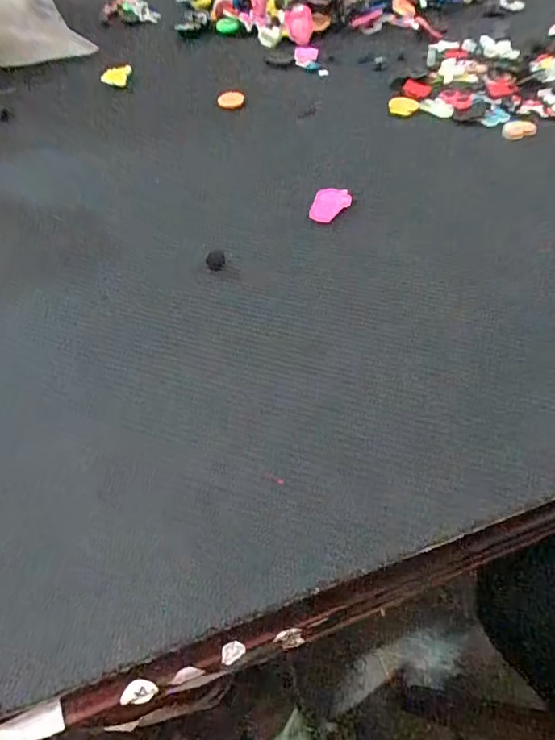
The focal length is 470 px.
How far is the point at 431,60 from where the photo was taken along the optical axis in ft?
1.39

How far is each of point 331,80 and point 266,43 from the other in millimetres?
109

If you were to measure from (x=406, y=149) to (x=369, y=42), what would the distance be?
169 mm

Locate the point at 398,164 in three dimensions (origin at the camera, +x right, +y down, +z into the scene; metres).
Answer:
(0.104, -0.176, 0.404)

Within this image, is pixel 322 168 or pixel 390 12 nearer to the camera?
pixel 322 168

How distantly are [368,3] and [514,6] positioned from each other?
0.15 m

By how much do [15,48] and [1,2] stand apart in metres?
0.04

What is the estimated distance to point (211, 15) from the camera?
20.66 inches

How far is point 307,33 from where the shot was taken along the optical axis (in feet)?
1.54

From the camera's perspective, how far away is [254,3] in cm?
50.2

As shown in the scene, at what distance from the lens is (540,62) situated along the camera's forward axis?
40.6cm

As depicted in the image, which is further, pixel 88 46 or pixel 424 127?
pixel 88 46

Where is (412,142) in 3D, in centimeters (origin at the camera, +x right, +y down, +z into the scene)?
(11.0, -18.5, 38.2)

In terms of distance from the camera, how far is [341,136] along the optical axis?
40.4 centimetres

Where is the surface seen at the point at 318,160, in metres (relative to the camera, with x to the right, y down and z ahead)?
(0.037, -0.192, 0.432)

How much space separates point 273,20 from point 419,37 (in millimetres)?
154

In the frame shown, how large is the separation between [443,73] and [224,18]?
0.839 ft

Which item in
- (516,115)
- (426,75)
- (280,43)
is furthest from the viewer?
(280,43)

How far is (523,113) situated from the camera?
36.5 centimetres

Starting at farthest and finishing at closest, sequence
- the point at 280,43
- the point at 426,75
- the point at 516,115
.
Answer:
the point at 280,43 > the point at 426,75 > the point at 516,115

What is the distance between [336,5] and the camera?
1.601 ft

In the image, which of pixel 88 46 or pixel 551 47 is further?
pixel 88 46

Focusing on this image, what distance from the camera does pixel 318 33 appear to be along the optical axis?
464 millimetres
